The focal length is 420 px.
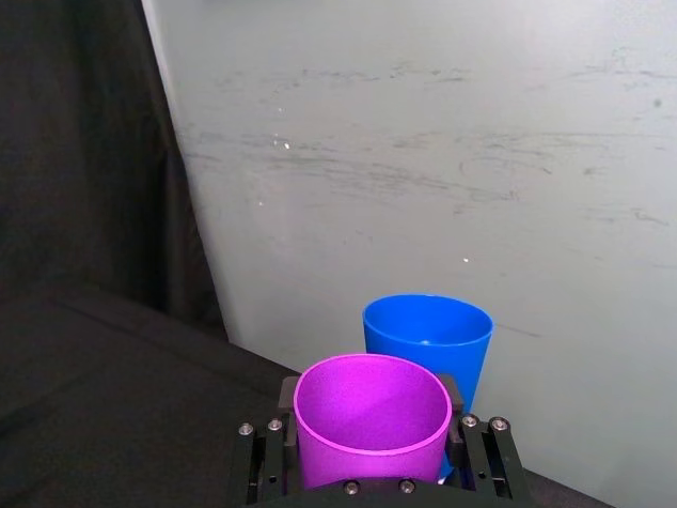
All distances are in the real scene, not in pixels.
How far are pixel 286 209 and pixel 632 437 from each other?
0.614 meters

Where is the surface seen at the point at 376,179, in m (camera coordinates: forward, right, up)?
(0.625, 0.056, 0.111)

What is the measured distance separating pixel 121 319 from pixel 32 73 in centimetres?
40.5

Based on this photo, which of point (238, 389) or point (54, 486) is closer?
point (54, 486)

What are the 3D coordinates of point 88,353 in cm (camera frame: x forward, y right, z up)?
(50.3, -30.2, -12.0)

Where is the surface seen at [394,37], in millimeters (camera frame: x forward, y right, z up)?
(532, 71, 275)

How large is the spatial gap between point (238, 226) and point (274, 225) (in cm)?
10.9

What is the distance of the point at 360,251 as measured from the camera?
696 mm

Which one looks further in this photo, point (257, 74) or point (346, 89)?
point (257, 74)

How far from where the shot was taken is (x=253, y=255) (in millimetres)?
872

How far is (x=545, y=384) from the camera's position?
0.584 meters

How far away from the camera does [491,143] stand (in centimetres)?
50.9

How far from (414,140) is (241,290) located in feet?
1.805

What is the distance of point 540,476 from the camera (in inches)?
12.61

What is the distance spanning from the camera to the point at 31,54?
0.627 metres

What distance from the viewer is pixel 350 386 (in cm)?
16.4

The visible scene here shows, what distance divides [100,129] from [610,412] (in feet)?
2.925

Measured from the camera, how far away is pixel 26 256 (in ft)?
2.211

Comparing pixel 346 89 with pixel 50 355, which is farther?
pixel 346 89

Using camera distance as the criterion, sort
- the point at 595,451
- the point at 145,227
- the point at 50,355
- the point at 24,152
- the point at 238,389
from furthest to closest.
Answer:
the point at 145,227, the point at 24,152, the point at 595,451, the point at 50,355, the point at 238,389

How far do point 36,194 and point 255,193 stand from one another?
352 millimetres

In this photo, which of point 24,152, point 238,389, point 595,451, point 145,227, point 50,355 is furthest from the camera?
point 145,227

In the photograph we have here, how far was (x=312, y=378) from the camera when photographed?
157 mm
